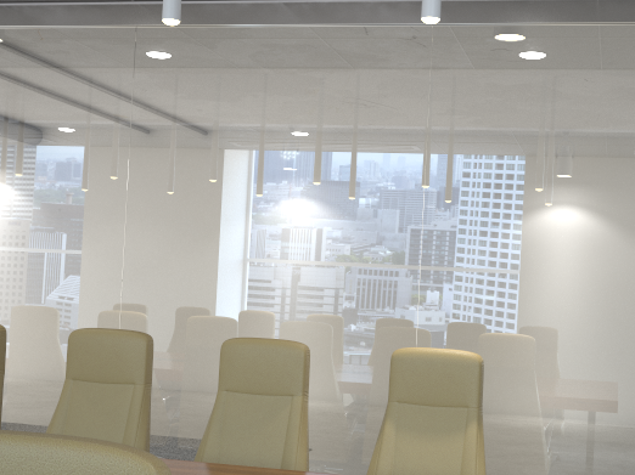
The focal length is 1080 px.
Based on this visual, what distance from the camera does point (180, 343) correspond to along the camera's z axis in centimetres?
708

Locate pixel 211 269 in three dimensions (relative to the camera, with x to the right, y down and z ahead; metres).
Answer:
(-0.69, 0.21, 7.06)

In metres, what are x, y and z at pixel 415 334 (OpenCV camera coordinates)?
(0.61, 0.60, 6.66)

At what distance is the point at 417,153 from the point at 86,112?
7.49 ft

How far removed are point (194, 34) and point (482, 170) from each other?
83.4 inches

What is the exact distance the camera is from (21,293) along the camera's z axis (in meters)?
7.42

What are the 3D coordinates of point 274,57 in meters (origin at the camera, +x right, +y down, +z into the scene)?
(-0.28, -1.16, 7.03)

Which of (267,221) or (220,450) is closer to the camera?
(220,450)

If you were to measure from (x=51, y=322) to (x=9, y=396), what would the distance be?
593mm

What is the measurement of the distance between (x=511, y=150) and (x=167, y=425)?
9.32 feet

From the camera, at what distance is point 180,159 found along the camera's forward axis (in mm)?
7164

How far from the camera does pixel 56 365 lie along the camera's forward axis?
7.31 m

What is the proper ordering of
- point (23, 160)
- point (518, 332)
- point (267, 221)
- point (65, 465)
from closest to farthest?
point (65, 465), point (518, 332), point (267, 221), point (23, 160)

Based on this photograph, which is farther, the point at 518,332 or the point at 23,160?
the point at 23,160

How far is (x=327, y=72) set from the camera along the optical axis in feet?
22.7

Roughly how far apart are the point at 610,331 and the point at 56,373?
364cm

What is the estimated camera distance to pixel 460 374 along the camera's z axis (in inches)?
192

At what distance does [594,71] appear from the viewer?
21.2 feet

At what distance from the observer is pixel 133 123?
7.27 meters

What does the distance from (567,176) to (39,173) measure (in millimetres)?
3523

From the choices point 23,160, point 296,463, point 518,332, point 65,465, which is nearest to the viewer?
point 65,465

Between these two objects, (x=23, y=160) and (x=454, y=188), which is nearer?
(x=454, y=188)

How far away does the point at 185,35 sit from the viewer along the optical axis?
7.21 m
